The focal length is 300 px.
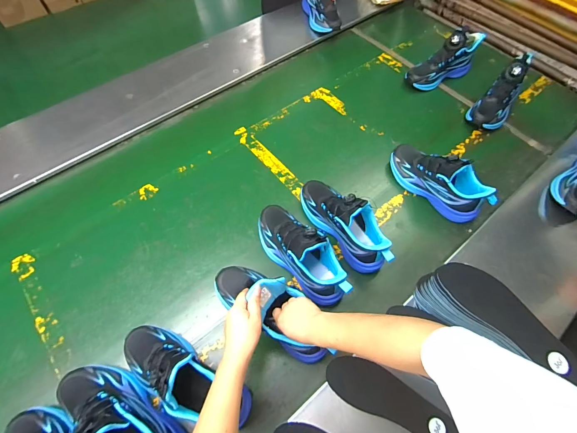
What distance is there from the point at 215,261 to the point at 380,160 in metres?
0.511

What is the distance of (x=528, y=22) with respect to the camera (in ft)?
3.823

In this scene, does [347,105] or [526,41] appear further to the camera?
[526,41]

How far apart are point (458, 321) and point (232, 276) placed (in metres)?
0.404

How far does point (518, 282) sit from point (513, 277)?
0.53 inches

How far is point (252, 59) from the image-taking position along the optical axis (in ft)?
3.287

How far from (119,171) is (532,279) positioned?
3.250 feet

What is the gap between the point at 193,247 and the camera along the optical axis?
68.7 cm

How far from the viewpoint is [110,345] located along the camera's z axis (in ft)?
1.911

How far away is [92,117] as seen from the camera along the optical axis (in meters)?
0.855

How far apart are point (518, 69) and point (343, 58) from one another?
0.525m

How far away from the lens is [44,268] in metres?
0.662

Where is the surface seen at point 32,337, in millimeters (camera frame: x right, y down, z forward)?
(-492, 233, 585)

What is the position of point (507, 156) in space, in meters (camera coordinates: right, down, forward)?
(0.618, -0.170, 0.858)

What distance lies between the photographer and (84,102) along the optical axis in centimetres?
86.3

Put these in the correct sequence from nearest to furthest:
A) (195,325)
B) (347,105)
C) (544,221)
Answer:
(195,325)
(544,221)
(347,105)

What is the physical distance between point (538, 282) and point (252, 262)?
24.01 inches

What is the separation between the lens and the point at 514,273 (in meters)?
0.658

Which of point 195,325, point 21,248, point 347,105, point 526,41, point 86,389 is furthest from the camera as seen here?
point 526,41

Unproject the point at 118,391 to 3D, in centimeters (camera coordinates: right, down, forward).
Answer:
(-27.7, 28.5, 49.6)

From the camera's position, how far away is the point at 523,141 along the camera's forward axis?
0.888 metres

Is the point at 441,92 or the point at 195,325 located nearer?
the point at 195,325

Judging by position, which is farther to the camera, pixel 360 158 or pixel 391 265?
pixel 360 158
